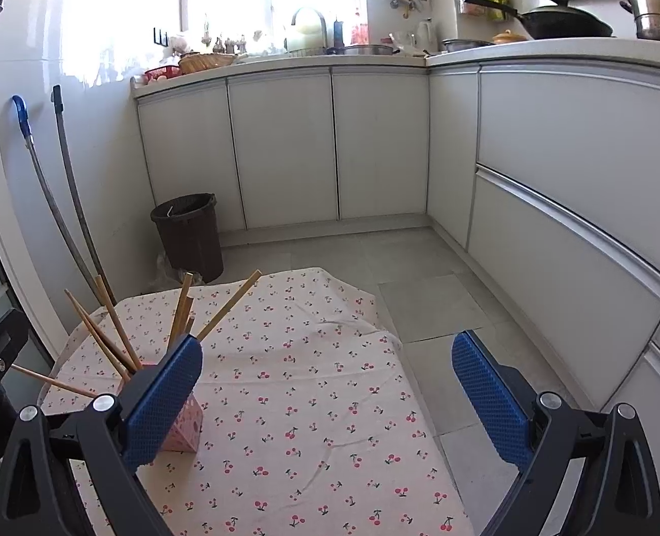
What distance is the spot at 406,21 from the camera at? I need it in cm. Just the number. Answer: 131.4
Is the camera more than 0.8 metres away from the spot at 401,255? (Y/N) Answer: Y
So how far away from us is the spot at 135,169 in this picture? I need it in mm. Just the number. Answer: 1010
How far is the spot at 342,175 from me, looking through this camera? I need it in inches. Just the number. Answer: 48.8
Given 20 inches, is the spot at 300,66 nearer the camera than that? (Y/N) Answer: N
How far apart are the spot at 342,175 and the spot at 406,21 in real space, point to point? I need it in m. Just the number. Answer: 1.074
